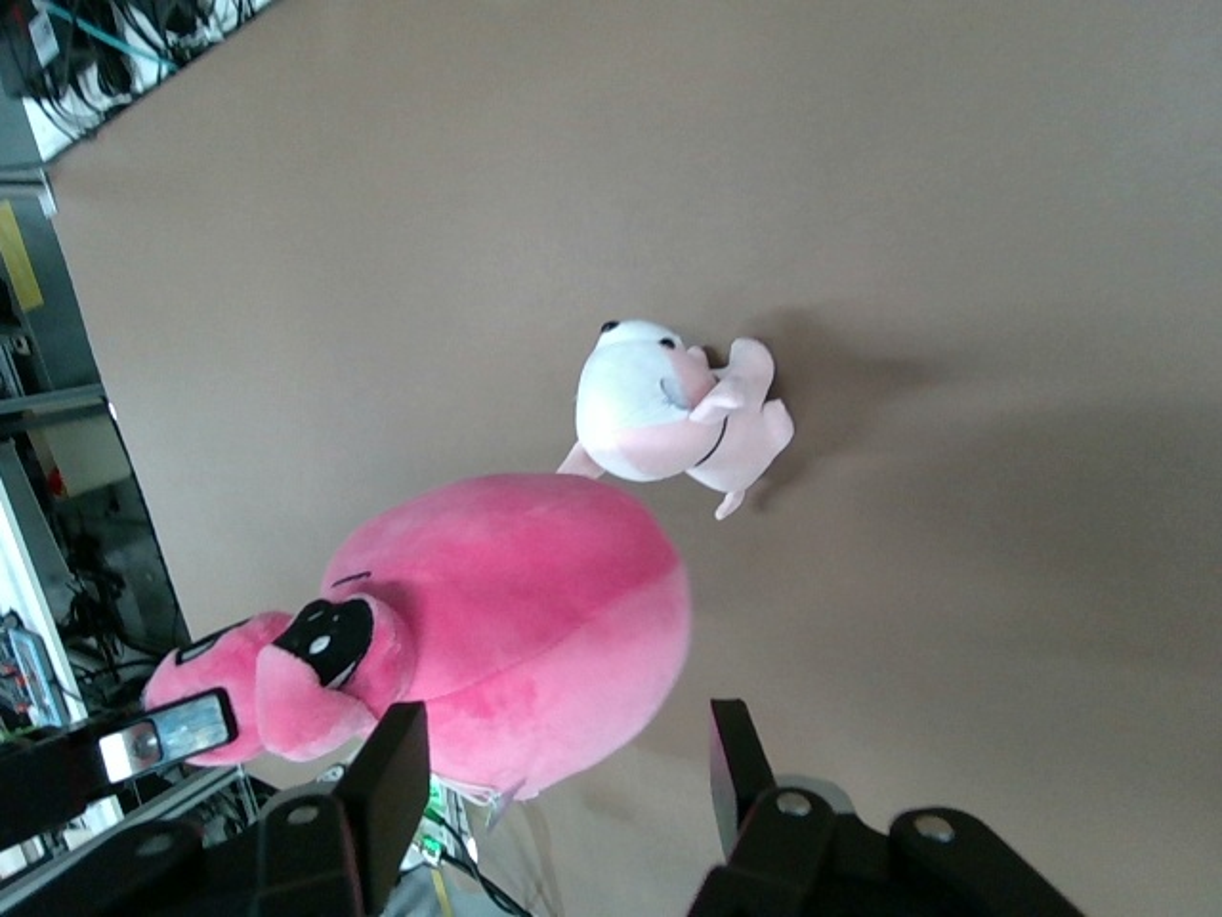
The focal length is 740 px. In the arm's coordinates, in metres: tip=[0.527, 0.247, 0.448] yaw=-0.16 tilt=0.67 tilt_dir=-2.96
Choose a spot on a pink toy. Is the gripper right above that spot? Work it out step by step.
Pink toy: at (516, 602)
Going straight down, the gripper lands at: (982, 375)
Error right in the image: about -0.048 m
Error up in the image: about 0.001 m
Image right, in the arm's axes = (cos(yaw), sin(yaw)) = (cos(-0.16), sin(-0.16)) = (0.987, -0.159)
Image up, in the arm's axes = (-sin(yaw), cos(yaw)) = (0.159, 0.987)
Move = error right * image right + error up * image up = -0.048 * (0.987, -0.159) + 0.001 * (0.159, 0.987) = (-0.047, 0.009) m
Goal = tip + move = (0.527, 0.247) + (-0.047, 0.009) = (0.480, 0.256) m
Distance to move = sqrt((-0.047)^2 + 0.009^2) = 0.048 m
Lined up (within 0.02 m)? 0.048 >= 0.02, so no
